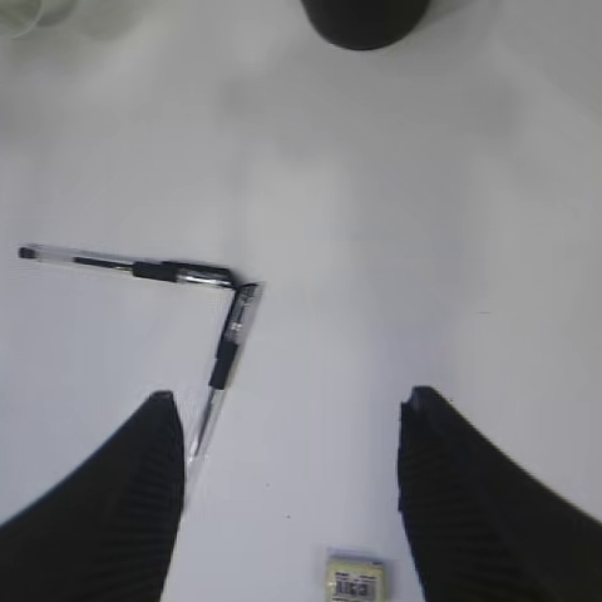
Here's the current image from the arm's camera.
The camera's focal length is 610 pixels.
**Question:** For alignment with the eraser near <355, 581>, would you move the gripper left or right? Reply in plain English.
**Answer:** Hmm, right.

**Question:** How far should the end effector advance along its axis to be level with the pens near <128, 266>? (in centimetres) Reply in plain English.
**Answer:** Approximately 27.0 cm.

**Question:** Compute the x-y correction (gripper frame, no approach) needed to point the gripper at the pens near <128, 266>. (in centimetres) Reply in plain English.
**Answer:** Go 9.8 cm left and 8.6 cm down.

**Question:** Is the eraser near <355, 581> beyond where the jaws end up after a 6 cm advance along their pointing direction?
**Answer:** Yes

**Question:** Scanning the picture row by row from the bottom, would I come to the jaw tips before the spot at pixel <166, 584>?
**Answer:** No.

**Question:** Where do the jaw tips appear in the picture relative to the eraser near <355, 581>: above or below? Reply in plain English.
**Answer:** The jaw tips appear above the eraser near <355, 581> in the picture.

